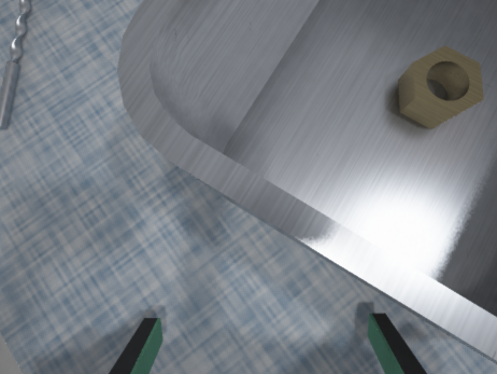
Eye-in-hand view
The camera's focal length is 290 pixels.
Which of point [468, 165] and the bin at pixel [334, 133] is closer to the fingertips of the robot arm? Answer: bin at pixel [334, 133]
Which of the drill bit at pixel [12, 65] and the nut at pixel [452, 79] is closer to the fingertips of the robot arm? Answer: nut
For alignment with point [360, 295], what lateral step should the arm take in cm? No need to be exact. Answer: right 4
